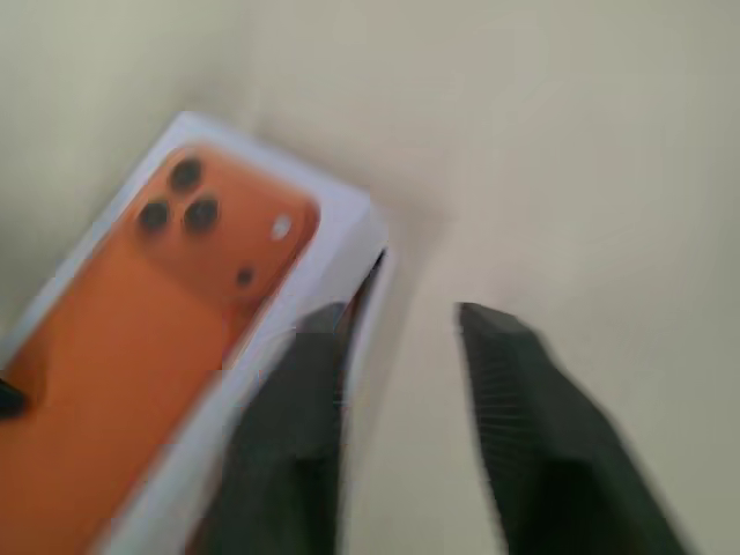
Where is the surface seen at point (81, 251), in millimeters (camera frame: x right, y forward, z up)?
(-106, 169, 10)

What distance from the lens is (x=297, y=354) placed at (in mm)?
75

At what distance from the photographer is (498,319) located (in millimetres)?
85

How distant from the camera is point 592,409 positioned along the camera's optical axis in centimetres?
6.5

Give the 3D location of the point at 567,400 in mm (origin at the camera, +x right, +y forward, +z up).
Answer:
(29, 65, -18)

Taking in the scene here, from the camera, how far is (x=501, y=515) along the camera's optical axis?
0.073 m

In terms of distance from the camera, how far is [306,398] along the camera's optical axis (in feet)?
0.216

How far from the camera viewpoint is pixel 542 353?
73 mm

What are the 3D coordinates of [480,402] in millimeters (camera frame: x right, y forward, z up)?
(22, 84, -23)

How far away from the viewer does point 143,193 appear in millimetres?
170

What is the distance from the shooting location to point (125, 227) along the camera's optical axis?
0.167 meters

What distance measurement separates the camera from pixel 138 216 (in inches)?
6.59
